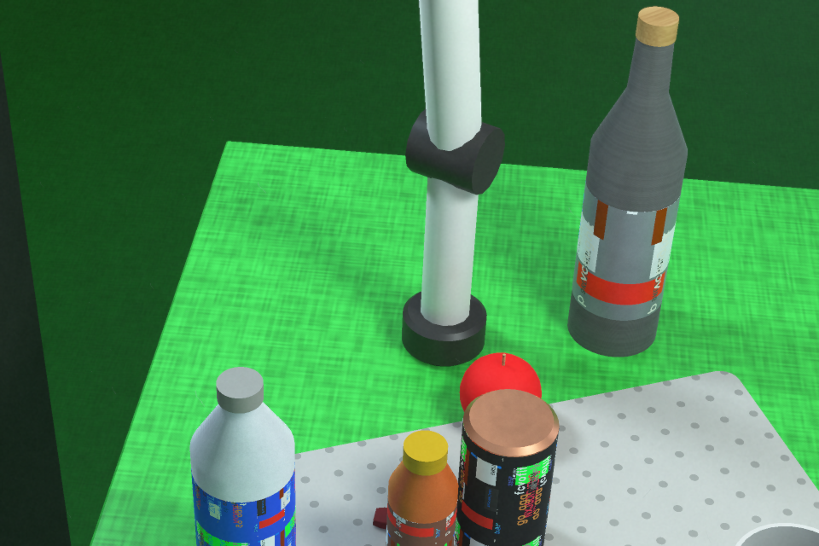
Q1. Distance of the point at (59, 455) from the lens?
A1. 91.7in or so.

Q2. How far are the can near (506, 469) and the point at (444, 534) from each other?
A2. Around 2.5in, point to point.

Q3. From the camera's point of view, is the point at (577, 208) or the point at (444, 534) farther away?
A3. I'd go with the point at (577, 208).

Q4. Which one is deeper in the image, the bottle near (422, 494) or the point at (652, 410)?
A4. It would be the point at (652, 410).

